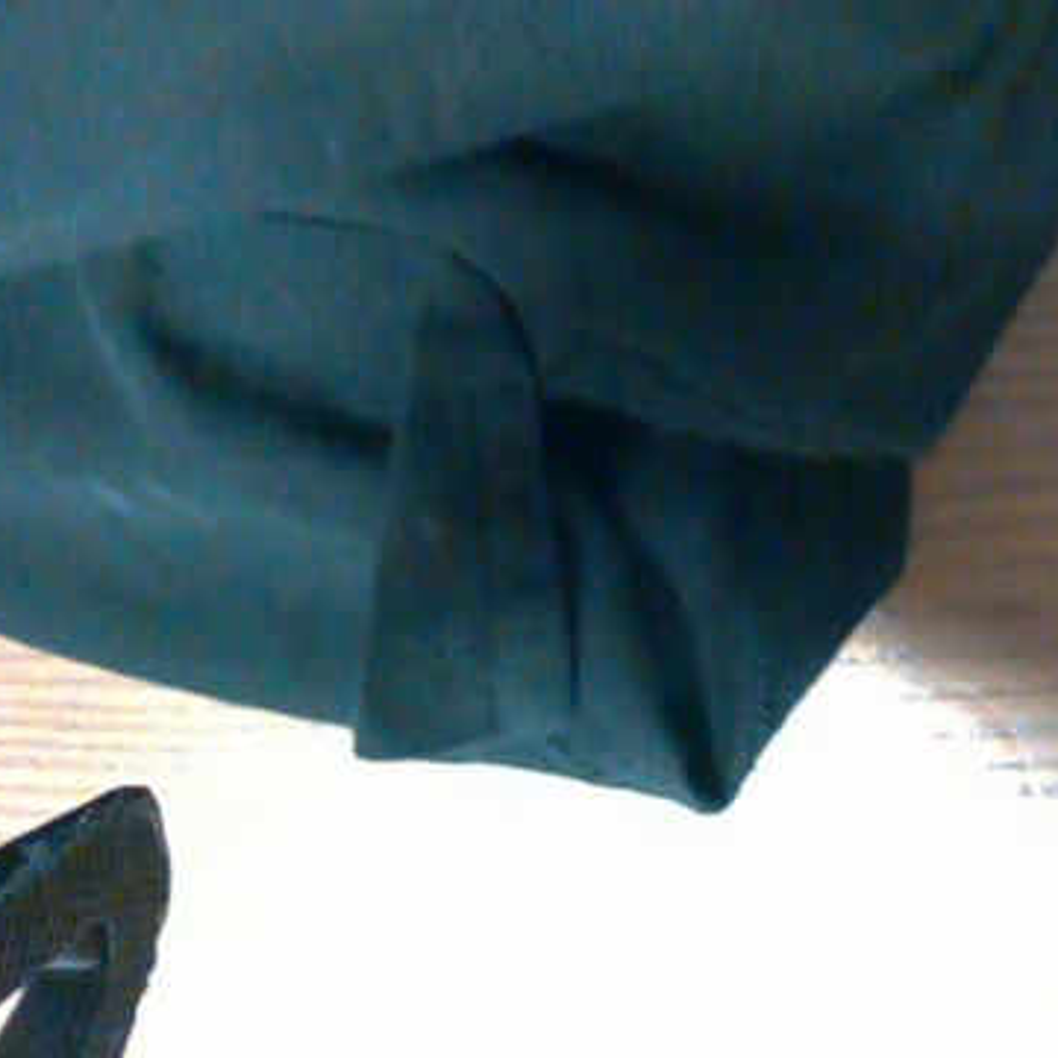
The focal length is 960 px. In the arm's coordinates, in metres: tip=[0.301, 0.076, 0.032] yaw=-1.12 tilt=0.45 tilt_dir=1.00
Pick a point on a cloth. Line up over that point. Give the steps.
Cloth: at (342, 354)
Spot straight below the gripper: (692, 773)
Offset right in the image ~ -0.053 m
Offset up in the image ~ 0.058 m
Image right, in the arm's axes = (cos(yaw), sin(yaw)) = (cos(-1.12), sin(-1.12)) = (0.436, -0.900)
Image up, in the arm's axes = (-sin(yaw), cos(yaw)) = (0.900, 0.436)
Move = offset right * image right + offset up * image up = -0.053 * (0.436, -0.900) + 0.058 * (0.900, 0.436) = (0.029, 0.073) m
Goal = tip + move = (0.301, 0.076) + (0.029, 0.073) = (0.330, 0.149) m
Length of the move = sqrt(0.029**2 + 0.073**2) = 0.079 m
Lined up already (within 0.02 m)? 0.079 >= 0.02, so no
